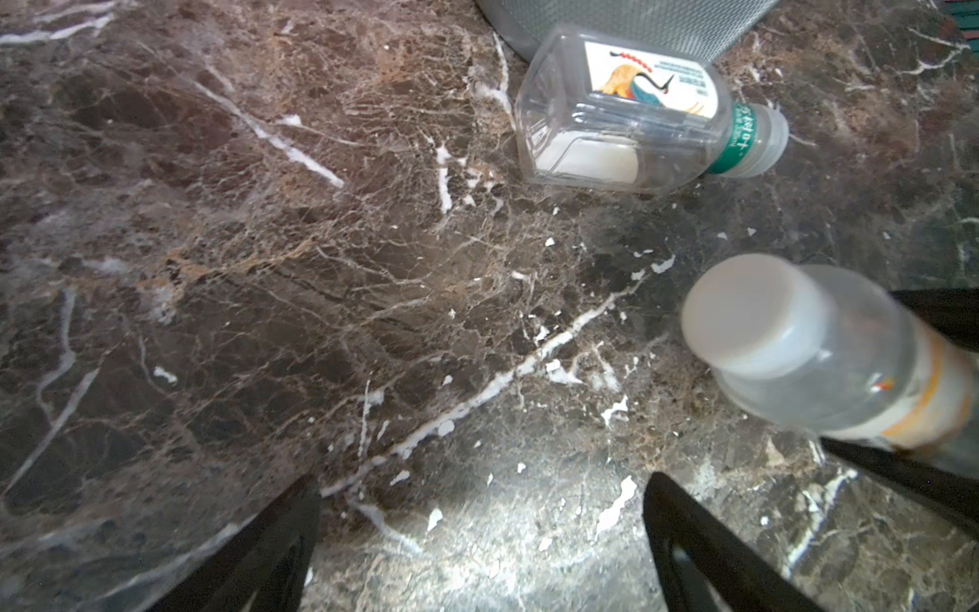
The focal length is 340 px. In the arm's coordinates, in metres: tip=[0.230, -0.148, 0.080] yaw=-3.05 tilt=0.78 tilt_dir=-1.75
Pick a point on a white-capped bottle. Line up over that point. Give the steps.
White-capped bottle: at (630, 120)
Spot straight below the gripper: (437, 456)
Error right in the image ≈ 0.078 m
Error up in the image ≈ 0.140 m
Image right, in the arm's axes = (cos(yaw), sin(yaw)) = (cos(-3.05), sin(-3.05)) = (-0.996, -0.091)
Image up, in the arm's axes = (-sin(yaw), cos(yaw)) = (0.091, -0.996)
Move = error right × image right + error up × image up = 0.078 × (-0.996, -0.091) + 0.140 × (0.091, -0.996) = (-0.065, -0.147) m
Goal = tip + move = (0.230, -0.148) + (-0.065, -0.147) = (0.165, -0.295) m
Length of the move = √((-0.065)² + (-0.147)²) = 0.161 m
Lined up before moving (within 0.02 m)? 0.161 ≥ 0.02, so no
